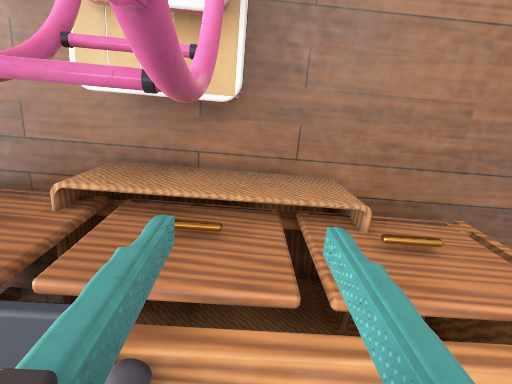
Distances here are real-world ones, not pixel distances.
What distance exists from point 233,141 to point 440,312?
821 millimetres

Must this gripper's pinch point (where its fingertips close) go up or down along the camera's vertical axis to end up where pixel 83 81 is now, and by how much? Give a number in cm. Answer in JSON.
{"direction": "up", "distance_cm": 16.6}

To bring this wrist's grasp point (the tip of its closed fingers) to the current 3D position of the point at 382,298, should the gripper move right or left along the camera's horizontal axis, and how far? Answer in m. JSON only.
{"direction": "right", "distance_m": 0.046}

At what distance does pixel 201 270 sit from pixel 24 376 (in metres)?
0.586

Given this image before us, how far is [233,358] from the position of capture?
1.532 ft

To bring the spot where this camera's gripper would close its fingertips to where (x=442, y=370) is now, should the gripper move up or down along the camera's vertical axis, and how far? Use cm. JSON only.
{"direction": "down", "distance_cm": 2.2}

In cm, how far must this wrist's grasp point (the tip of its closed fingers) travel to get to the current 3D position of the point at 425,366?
10.1

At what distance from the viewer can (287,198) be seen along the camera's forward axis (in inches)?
34.14

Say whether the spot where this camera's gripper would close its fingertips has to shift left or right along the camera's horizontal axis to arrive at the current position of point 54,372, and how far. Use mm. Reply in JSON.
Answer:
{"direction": "left", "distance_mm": 42}

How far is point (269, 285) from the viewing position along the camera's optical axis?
0.604m

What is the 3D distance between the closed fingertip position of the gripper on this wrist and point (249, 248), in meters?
0.588

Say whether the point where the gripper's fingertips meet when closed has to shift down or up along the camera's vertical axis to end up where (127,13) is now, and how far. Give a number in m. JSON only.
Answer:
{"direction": "up", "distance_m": 0.170}

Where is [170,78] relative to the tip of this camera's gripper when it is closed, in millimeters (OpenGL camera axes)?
(-94, 152, -183)

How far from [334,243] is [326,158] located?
1058 mm

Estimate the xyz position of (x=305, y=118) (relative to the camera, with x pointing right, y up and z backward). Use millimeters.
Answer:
(181, 269, -1126)

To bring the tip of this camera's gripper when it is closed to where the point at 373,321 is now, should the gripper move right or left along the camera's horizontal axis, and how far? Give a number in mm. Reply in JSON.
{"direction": "right", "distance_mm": 42}

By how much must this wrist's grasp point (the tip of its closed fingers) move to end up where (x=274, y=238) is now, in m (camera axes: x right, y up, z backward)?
(0.052, -0.099, -0.642)

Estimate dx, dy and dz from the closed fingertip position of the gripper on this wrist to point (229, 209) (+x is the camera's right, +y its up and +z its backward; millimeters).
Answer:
(-81, -32, -808)

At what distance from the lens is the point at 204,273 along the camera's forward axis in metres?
0.624

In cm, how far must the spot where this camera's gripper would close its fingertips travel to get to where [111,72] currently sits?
33.9
